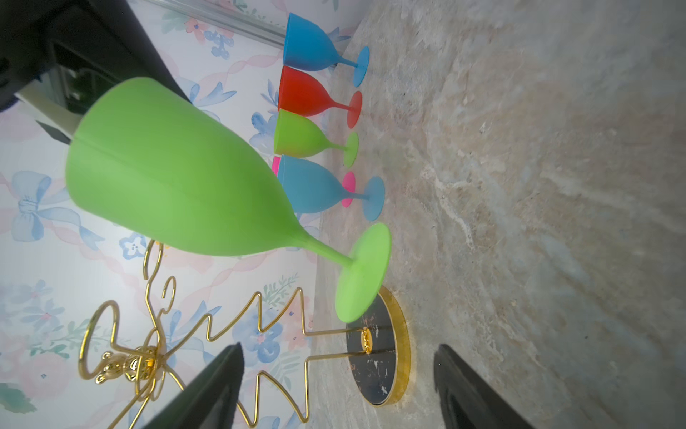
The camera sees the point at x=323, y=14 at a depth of 0.645 meters.
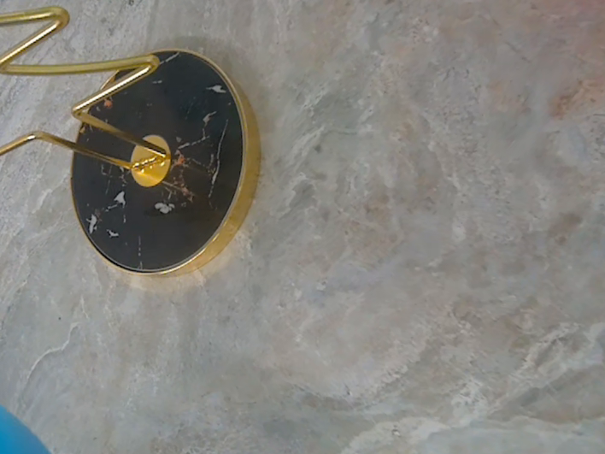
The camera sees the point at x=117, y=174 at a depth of 0.416 meters.
